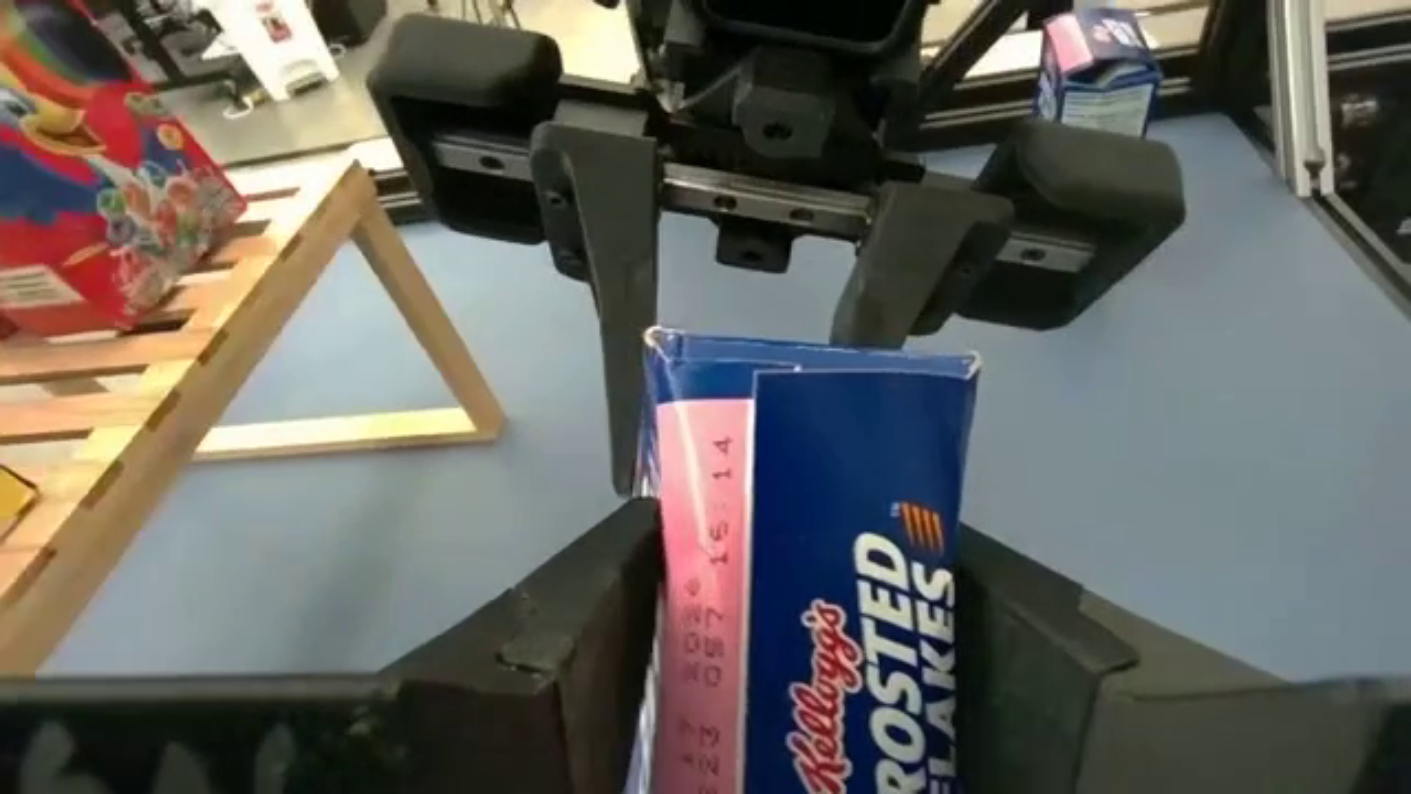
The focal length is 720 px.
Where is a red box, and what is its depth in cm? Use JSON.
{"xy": [120, 199], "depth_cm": 22.9}
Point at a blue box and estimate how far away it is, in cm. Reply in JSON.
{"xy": [1099, 69], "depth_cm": 32.5}
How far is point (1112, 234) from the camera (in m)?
0.164
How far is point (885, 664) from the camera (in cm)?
7.6
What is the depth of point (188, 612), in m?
0.367
